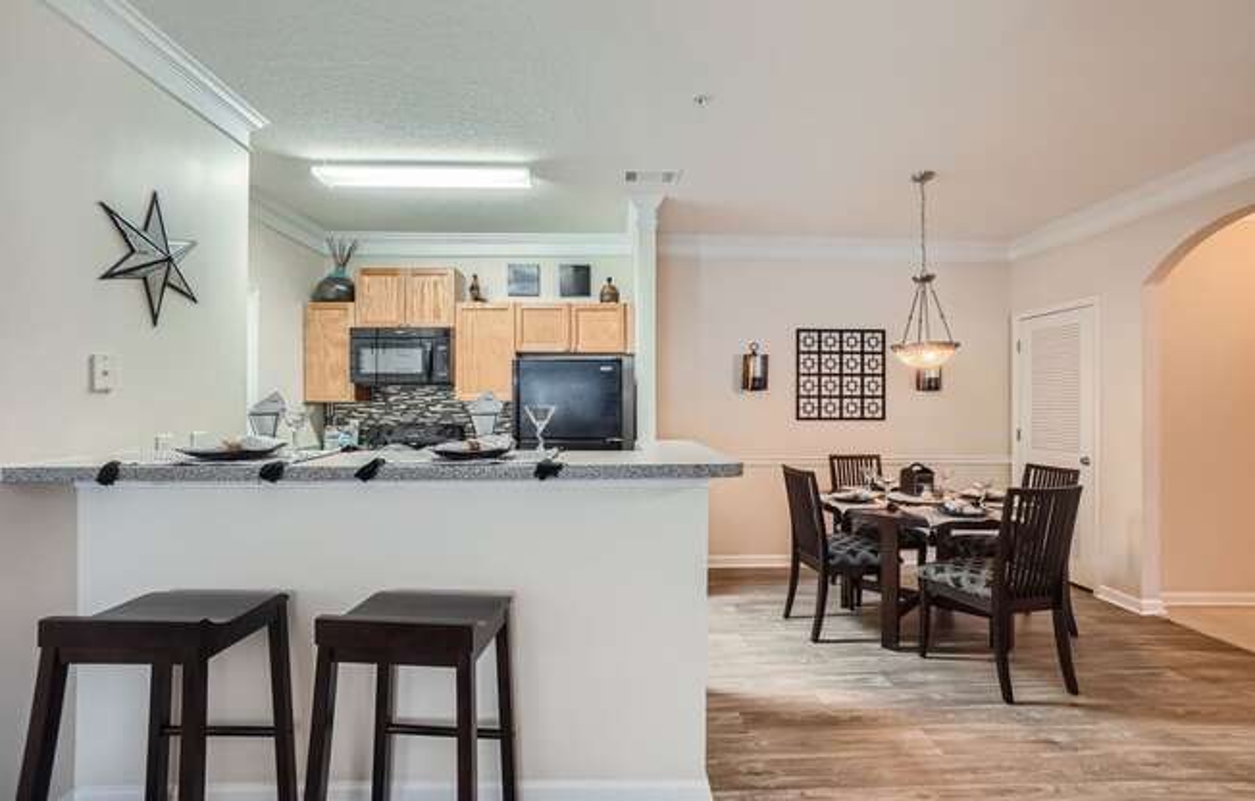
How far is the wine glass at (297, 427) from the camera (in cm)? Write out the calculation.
Endpoints: (291, 406), (302, 449)
Actual size: about 15.8 cm
Size in the image = sqrt((302 - 291)^2 + (449 - 406)^2) = 44 px
Focal length: about 680 px
Distance from the camera = focal length * actual size / size in the image = 680 * 15.8 / 44 = 244.2 cm
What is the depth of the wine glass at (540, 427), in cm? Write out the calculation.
Endpoints: (540, 405), (540, 451)
Actual size: about 15.6 cm
Size in the image = 451 - 405 = 46 px
Distance from the camera = focal length * actual size / size in the image = 680 * 15.6 / 46 = 230.6 cm
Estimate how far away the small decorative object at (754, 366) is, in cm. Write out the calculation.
Endpoints: (754, 341), (753, 392)
Actual size: about 39.8 cm
Size in the image = sqrt((754 - 753)^2 + (392 - 341)^2) = 51 px
Distance from the camera = focal length * actual size / size in the image = 680 * 39.8 / 51 = 530.7 cm
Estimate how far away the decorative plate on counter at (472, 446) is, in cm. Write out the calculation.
Endpoints: (430, 451), (513, 446)
Actual size: about 25.7 cm
Size in the image = sqrt((513 - 430)^2 + (451 - 446)^2) = 83 px
Distance from the camera = focal length * actual size / size in the image = 680 * 25.7 / 83 = 210.6 cm
